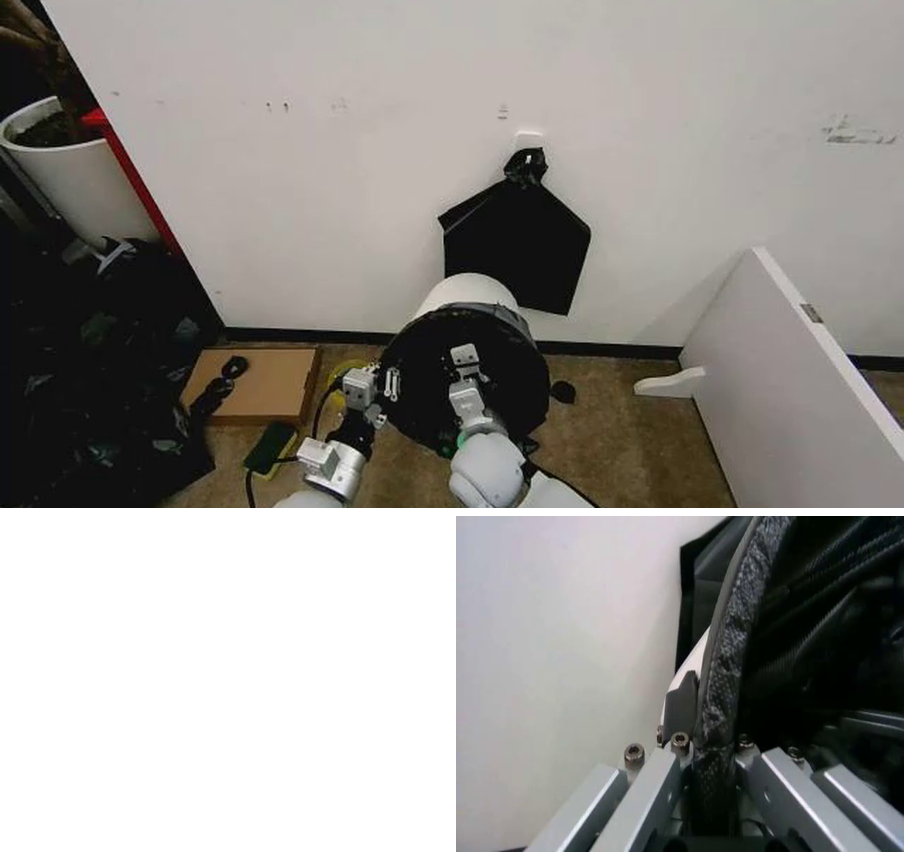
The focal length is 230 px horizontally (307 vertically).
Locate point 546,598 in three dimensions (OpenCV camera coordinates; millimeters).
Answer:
(-189, -94, 327)

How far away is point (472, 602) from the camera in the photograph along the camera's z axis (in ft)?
0.999

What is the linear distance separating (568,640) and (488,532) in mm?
135

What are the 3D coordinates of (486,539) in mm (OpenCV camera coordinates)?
(-246, -141, 292)

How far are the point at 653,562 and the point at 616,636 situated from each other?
4.16 inches

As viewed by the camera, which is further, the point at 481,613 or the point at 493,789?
the point at 493,789

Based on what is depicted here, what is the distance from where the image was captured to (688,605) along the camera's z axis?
0.366m

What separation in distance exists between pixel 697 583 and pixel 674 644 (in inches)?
3.74

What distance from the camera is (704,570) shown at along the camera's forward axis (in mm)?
332

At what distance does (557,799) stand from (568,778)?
0.125 ft

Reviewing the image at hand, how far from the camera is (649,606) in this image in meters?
0.370

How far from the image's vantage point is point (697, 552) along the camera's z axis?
0.345 meters

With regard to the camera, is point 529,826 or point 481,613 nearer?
point 481,613

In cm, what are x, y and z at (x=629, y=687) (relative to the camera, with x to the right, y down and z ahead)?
(-8.4, 0.3, 39.6)

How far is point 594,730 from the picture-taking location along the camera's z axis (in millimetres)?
398

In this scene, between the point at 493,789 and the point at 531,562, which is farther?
the point at 493,789

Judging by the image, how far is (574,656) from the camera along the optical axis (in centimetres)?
35.8

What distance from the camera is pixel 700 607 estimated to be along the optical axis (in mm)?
343

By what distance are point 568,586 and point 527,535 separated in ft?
0.215

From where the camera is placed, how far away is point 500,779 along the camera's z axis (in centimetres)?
37.5

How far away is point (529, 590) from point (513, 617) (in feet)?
0.120
